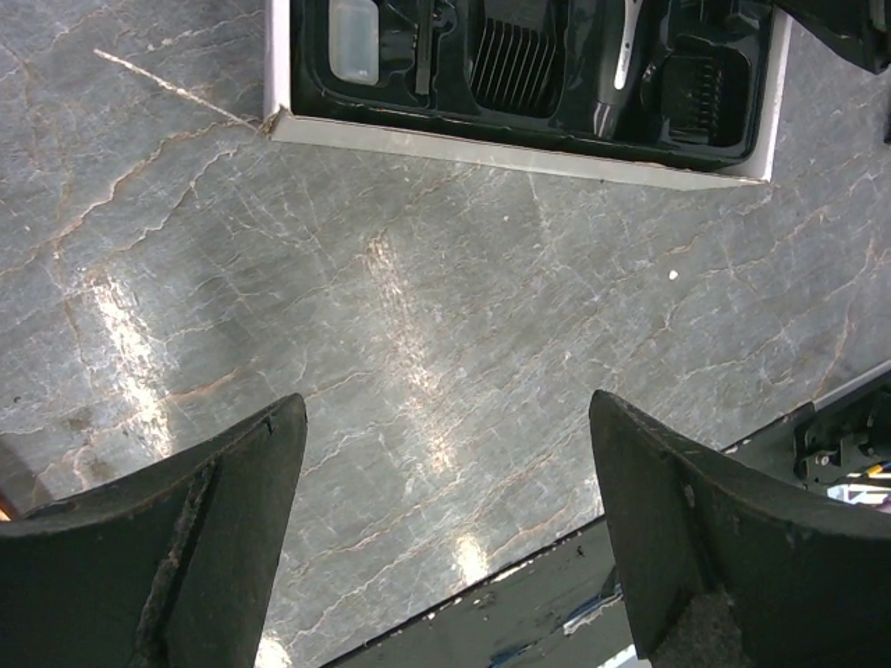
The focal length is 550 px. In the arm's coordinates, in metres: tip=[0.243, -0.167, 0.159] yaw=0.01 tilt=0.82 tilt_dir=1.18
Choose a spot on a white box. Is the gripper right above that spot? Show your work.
White box: at (283, 125)
Going straight down, the gripper lands at: (338, 335)
Gap right in the picture ≈ -0.028 m
Gap up in the picture ≈ 0.094 m
Picture right, in the arm's axes = (cos(yaw), sin(yaw)) = (cos(0.01), sin(0.01)) = (1.000, 0.010)
Picture up, in the arm's axes = (-sin(yaw), cos(yaw)) = (-0.010, 1.000)
Move = gap right × picture right + gap up × picture up = -0.028 × (1.000, 0.010) + 0.094 × (-0.010, 1.000) = (-0.029, 0.094) m
Target = tip + move = (0.243, -0.167) + (-0.029, 0.094) = (0.214, -0.073) m
Distance to move = √((-0.029)² + 0.094²) = 0.098 m
Lined up (within 0.02 m)? 0.098 ≥ 0.02, so no
